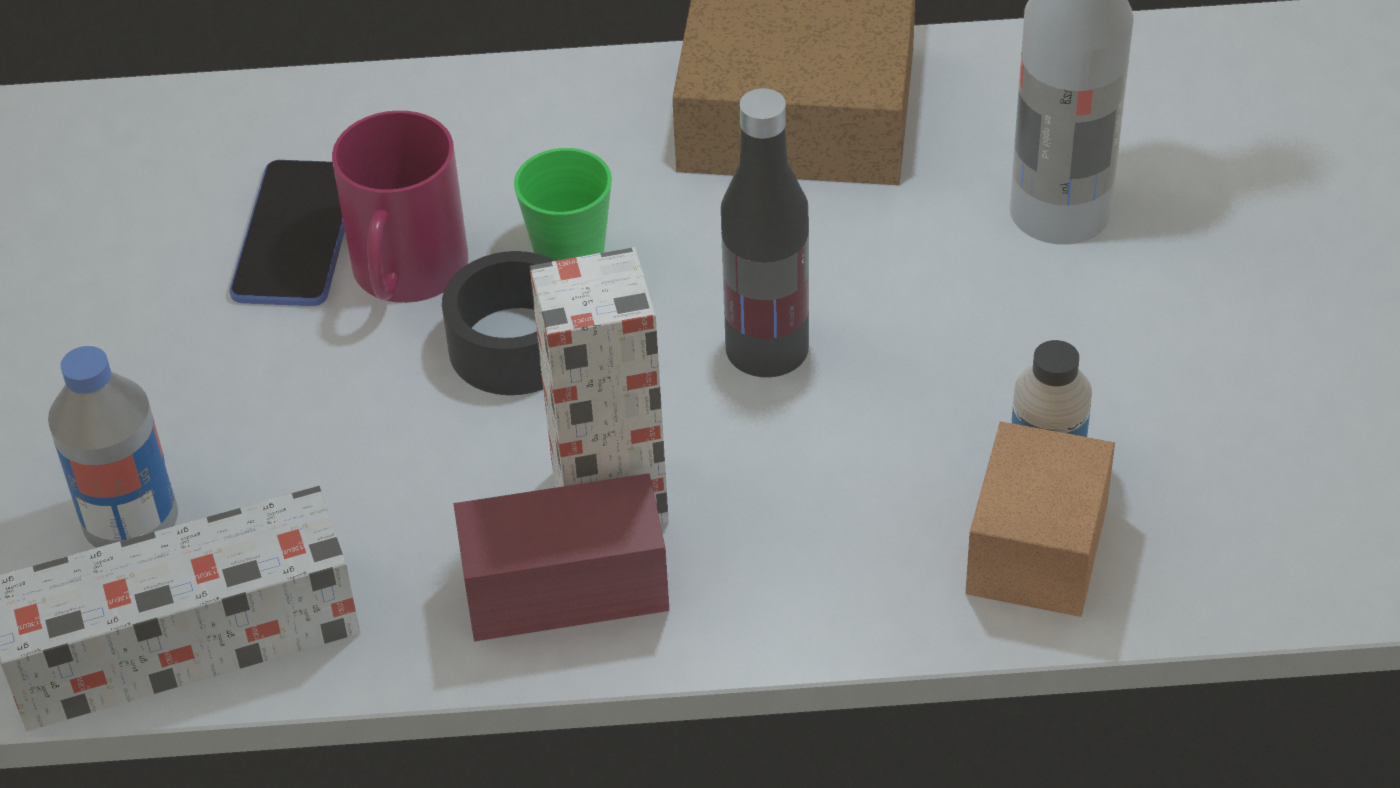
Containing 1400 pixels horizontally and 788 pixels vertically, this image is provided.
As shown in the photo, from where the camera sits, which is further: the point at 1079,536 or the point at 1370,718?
the point at 1370,718

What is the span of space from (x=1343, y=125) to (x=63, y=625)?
103.5cm

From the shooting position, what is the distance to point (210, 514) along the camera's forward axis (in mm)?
1798

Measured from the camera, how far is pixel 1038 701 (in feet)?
8.602

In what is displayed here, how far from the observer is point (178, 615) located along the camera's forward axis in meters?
1.650

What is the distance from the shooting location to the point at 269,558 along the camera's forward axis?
5.496 ft

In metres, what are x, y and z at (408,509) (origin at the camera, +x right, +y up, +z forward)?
(-0.199, -0.079, 1.796)

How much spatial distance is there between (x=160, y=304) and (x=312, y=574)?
0.359m

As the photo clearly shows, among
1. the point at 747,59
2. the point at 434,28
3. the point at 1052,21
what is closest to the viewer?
the point at 1052,21

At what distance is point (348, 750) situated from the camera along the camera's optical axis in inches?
102.68

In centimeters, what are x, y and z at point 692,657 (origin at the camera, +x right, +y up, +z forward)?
(-0.5, -17.1, 170.3)

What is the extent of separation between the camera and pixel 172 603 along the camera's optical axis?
1653mm

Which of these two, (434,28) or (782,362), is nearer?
(782,362)

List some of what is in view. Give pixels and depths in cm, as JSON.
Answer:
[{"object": "box", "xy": [1039, 518], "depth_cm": 168.7}, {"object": "bottle", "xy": [110, 451], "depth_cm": 170.2}]

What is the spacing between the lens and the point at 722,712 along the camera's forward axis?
1.700m

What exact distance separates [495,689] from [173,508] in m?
0.271

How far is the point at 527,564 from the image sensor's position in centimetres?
167.4

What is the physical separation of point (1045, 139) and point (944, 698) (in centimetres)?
42.8
